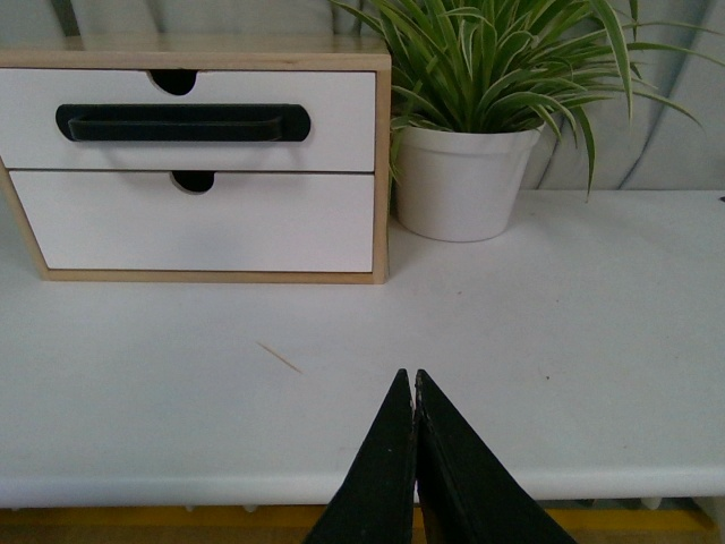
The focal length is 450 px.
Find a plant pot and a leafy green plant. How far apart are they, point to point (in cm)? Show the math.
Plant pot: at (459, 180), depth ≈ 48.2 cm
Leafy green plant: at (482, 67), depth ≈ 44.6 cm
Gap in the image plane ≈ 10.7 cm
Depth gap = 48.2 − 44.6 = 3.6 cm
Straight-line distance = √(gap in the image plane² + depth gap²) = √(10.7² + 3.6²) = 11.3 cm
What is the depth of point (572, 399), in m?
0.327
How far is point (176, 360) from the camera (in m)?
0.363
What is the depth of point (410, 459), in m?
0.071
